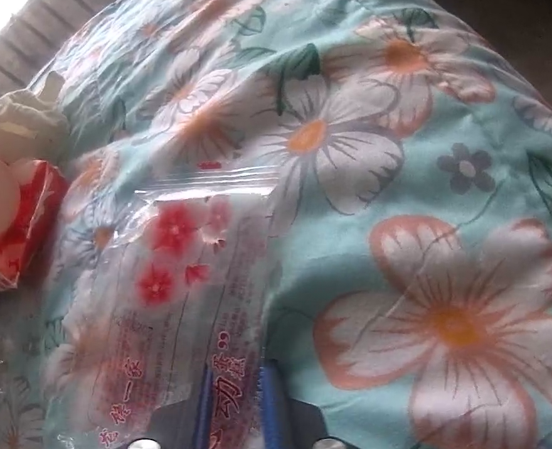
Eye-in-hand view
**Determine whether point x=196, y=116 or point x=492, y=233 is closer to the camera.**
point x=492, y=233

**is point x=216, y=144 further away than 240 millimetres from cam
Yes or no?**
no

**what's the gap in depth from point x=337, y=432 to point x=268, y=69
In millimetres, please. Roughly is fine.**
70 millimetres

**Say whether point x=410, y=390 sits closer to the lens than point x=72, y=363 does. Yes or no?**
yes

**Straight-line distance, point x=492, y=233 to point x=196, y=116 in millimetres? Roughly is fine.**
140 millimetres

